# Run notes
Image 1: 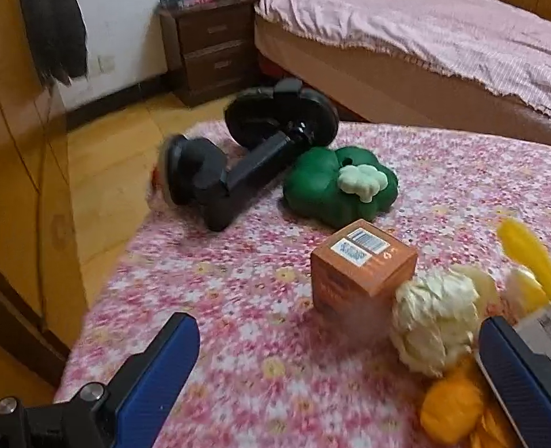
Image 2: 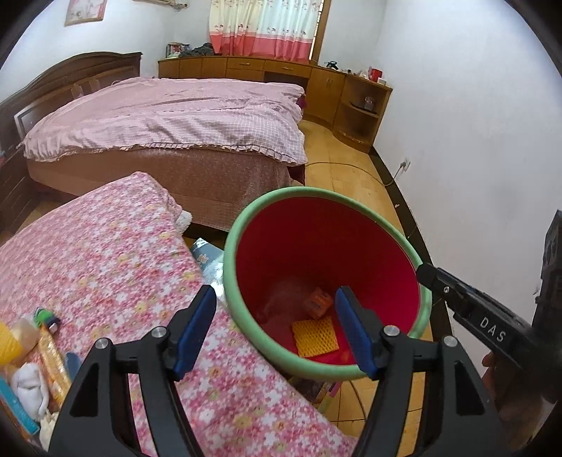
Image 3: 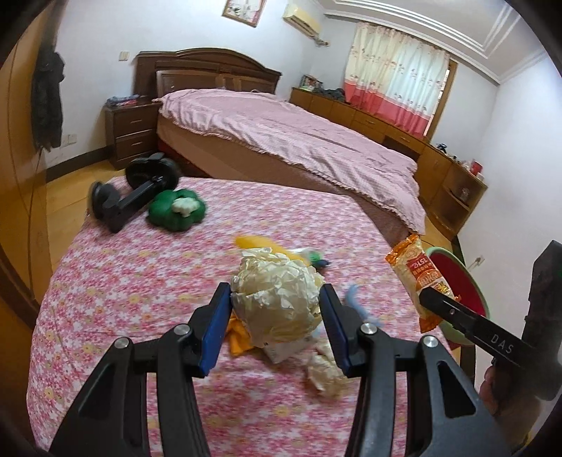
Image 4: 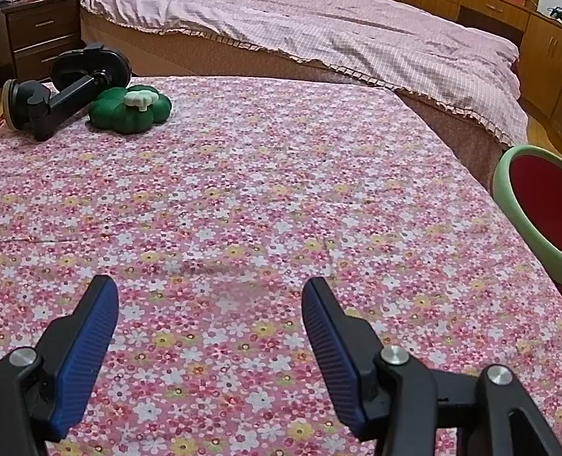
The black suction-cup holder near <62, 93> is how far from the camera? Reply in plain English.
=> The black suction-cup holder near <62, 93> appears at a camera distance of 13.5 in.
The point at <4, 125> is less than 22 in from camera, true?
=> Yes.
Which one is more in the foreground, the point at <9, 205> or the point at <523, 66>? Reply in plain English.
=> The point at <9, 205> and the point at <523, 66> differ in depth, and the closer of them is the point at <9, 205>.
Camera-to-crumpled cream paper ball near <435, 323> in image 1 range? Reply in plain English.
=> Looking through the camera, the crumpled cream paper ball near <435, 323> in image 1 is about 6.0 in away.
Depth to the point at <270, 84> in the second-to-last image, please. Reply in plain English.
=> Looking through the camera, the point at <270, 84> in the second-to-last image is about 98.7 in away.
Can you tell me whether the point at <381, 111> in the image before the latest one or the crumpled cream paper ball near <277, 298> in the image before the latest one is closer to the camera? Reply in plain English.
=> Checking the point at <381, 111> in the image before the latest one against the crumpled cream paper ball near <277, 298> in the image before the latest one, the one with less depth is the crumpled cream paper ball near <277, 298> in the image before the latest one.
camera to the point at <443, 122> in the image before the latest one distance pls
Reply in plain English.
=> Along the camera's viewing axis, the point at <443, 122> in the image before the latest one is 86.7 in out.
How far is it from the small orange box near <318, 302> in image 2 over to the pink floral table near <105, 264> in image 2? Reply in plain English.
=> The estimated distance from the pink floral table near <105, 264> in image 2 to the small orange box near <318, 302> in image 2 is 14.2 in.
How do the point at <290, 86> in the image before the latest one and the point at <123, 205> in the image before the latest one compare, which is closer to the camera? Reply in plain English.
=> Of the point at <290, 86> in the image before the latest one and the point at <123, 205> in the image before the latest one, the lower depth value goes to the point at <123, 205> in the image before the latest one.
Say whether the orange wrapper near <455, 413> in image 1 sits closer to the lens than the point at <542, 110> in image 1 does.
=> Yes.
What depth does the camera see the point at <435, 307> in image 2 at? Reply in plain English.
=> The photo places the point at <435, 307> in image 2 at a depth of 31.0 in.
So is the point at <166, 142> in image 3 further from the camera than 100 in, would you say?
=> No.
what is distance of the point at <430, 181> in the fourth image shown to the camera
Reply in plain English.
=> Relative to the camera, the point at <430, 181> in the fourth image shown sits at a depth of 15.2 in.
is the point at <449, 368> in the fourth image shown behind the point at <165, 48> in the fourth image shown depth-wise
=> No.
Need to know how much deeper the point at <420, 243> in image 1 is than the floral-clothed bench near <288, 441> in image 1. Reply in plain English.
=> From the viewpoint, the point at <420, 243> in image 1 is farther than the floral-clothed bench near <288, 441> in image 1 by approximately 3.4 in.
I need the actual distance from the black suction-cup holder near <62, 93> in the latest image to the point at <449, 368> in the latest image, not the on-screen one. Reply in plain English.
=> The estimated distance from the point at <449, 368> in the latest image to the black suction-cup holder near <62, 93> in the latest image is 17.4 in.
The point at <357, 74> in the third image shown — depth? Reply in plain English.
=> From the lens, the point at <357, 74> in the third image shown is about 99.7 in away.
